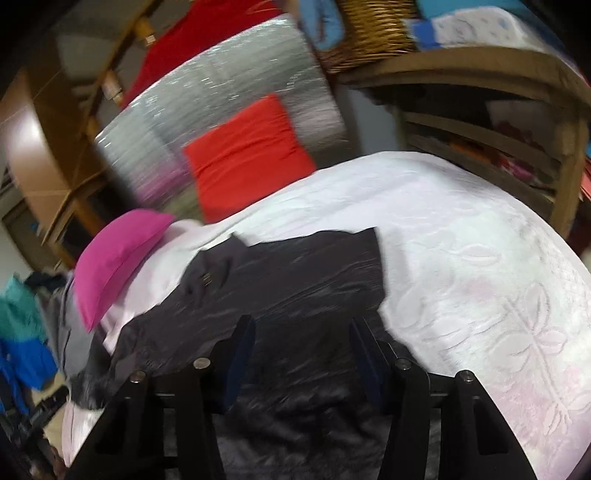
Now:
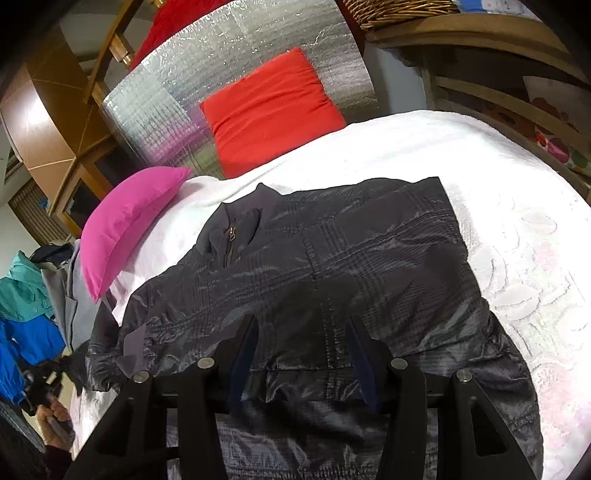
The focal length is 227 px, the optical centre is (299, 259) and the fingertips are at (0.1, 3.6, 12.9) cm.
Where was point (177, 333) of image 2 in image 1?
[162, 361]
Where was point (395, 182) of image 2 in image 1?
[338, 234]
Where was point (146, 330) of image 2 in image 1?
[135, 359]
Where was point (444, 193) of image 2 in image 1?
[376, 243]
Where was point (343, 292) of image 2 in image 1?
[288, 331]
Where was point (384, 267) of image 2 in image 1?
[316, 310]
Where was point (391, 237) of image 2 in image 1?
[326, 286]
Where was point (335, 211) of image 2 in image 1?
[288, 262]
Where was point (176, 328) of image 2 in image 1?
[161, 357]
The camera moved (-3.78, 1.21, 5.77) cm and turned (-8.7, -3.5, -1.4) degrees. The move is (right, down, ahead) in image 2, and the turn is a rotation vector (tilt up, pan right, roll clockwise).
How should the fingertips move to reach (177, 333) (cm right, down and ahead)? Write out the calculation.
Same point in image 1: (162, 361)
Lens distortion: too large to triangulate
Estimated depth ≈ 21.4 cm
Right of the camera ≈ -13.4 cm
Down from the camera ≈ 8.2 cm
Offset = (right, down, depth) - fingertips = (-13.4, 8.2, 21.4) - (0.1, 3.6, 12.9) = (-13.5, 4.6, 8.5) cm
Between the fingers? no
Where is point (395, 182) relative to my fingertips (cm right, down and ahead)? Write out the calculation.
Same point in image 1: (338, 234)
Lens distortion: too large to triangulate
Estimated depth ≈ 23.6 cm
Right of the camera ≈ 11.2 cm
Down from the camera ≈ -9.0 cm
Offset = (right, down, depth) - fingertips = (11.2, -9.0, 23.6) - (0.1, 3.6, 12.9) = (11.1, -12.6, 10.7) cm
Between the fingers? no
